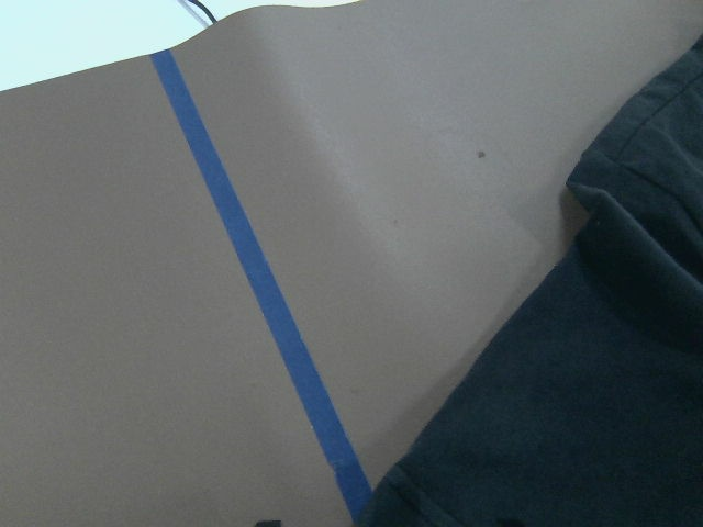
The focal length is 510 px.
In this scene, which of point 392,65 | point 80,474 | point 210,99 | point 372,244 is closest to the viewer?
point 80,474

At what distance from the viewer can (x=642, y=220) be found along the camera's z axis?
0.759 ft

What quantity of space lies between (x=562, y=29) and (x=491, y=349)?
20.3 cm

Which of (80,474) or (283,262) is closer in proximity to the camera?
(80,474)

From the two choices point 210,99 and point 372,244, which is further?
point 210,99

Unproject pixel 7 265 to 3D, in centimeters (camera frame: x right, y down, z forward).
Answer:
(-13.6, -0.1, 20.1)

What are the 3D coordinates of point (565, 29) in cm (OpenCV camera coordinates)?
(12.2, -13.6, 29.2)

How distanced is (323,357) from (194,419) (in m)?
0.051

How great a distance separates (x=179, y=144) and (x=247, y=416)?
0.127 metres

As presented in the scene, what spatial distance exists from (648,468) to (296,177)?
0.599 feet

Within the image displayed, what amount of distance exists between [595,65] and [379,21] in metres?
0.122

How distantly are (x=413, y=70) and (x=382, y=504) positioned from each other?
0.207 meters

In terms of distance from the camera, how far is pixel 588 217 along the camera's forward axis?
23.9 centimetres

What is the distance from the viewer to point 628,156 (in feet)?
0.805

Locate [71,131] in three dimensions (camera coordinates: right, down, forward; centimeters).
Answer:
(-12.7, -6.1, 23.0)

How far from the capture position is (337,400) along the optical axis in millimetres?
191

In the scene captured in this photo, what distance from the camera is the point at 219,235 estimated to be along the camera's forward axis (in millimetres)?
215

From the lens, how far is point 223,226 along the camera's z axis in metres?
0.217

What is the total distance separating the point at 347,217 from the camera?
0.737ft

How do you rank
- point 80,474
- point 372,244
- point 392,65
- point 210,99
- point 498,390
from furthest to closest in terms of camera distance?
point 392,65, point 210,99, point 372,244, point 498,390, point 80,474

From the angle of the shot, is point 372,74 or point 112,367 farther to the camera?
point 372,74

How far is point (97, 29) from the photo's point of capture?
400mm

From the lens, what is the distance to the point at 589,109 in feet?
0.880
